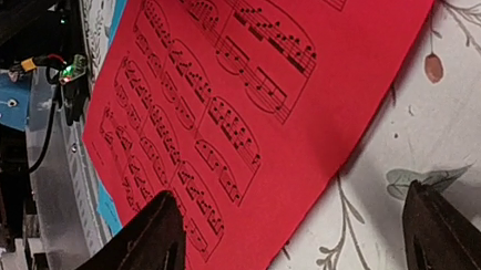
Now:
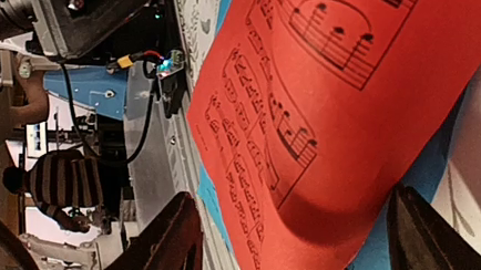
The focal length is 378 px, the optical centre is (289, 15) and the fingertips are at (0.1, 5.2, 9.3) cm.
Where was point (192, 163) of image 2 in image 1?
[92, 171]
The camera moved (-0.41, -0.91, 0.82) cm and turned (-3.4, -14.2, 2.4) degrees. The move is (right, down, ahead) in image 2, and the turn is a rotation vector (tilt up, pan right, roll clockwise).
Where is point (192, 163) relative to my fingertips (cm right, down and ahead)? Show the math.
Match in image 1: (92, 171)
Lens distortion: too large to triangulate
Depth ≈ 32.6 cm
Right of the camera ≈ -9.1 cm
Down from the camera ≈ 13.8 cm
From the fingertips = (right, down, depth) − fingertips = (-9.1, 13.8, 32.6) − (0.1, 5.2, 9.3) = (-9.2, 8.6, 23.3) cm
Would the fingertips close on that exact spot? no
